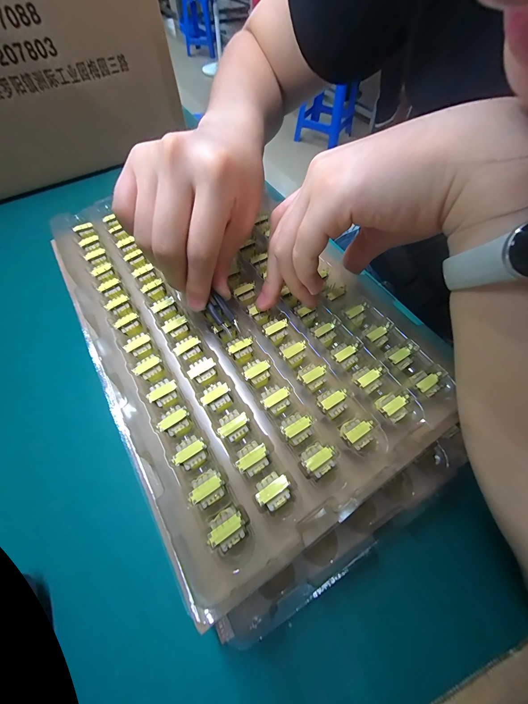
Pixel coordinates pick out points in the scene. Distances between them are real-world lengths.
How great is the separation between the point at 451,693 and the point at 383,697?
0.04 meters

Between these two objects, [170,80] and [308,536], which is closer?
[308,536]

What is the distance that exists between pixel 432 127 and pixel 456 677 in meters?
0.28

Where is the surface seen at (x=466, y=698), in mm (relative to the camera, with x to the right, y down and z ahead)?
(107, 182, 139)

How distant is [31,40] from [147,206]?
34.3cm

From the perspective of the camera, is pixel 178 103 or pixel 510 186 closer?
pixel 510 186

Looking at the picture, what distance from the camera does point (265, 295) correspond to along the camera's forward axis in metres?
0.20

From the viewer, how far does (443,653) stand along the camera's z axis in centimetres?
15.2

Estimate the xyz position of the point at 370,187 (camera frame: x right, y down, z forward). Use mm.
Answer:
(48, -73, 118)

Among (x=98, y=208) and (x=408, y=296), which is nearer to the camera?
(x=98, y=208)

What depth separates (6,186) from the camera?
36.7cm

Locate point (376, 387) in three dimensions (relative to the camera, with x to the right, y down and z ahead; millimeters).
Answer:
(77, 24, 180)

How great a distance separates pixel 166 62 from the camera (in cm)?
36.1

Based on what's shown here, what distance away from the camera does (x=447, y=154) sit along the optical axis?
106mm

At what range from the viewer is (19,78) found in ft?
1.00

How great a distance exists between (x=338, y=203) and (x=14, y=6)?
0.43 metres

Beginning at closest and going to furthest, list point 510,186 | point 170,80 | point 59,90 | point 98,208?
1. point 510,186
2. point 98,208
3. point 59,90
4. point 170,80

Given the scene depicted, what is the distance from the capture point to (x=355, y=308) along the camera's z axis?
0.21 meters

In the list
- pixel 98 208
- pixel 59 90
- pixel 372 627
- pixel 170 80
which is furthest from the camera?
pixel 170 80

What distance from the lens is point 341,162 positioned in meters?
0.12

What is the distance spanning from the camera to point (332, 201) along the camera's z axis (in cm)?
12.6

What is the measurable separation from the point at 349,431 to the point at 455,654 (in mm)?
136

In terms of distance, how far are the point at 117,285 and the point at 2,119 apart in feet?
1.02
